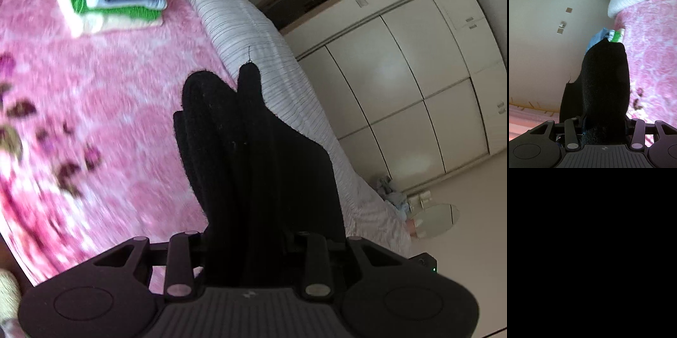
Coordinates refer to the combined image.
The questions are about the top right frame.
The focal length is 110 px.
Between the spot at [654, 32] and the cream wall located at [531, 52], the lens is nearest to the spot at [654, 32].
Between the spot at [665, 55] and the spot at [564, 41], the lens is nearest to the spot at [665, 55].
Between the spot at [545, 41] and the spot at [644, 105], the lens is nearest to the spot at [644, 105].
